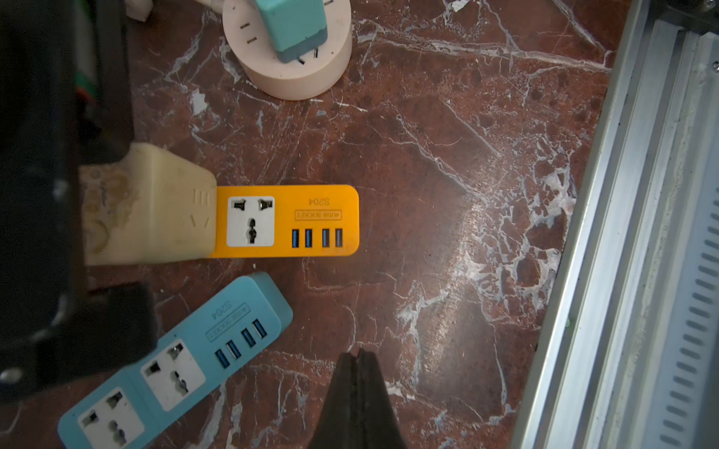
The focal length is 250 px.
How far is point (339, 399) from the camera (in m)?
0.070
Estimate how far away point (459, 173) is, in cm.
21.8
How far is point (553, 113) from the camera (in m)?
0.223
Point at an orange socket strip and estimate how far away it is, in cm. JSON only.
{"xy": [273, 220], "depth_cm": 18.2}
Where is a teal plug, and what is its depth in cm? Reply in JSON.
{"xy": [296, 21], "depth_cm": 16.3}
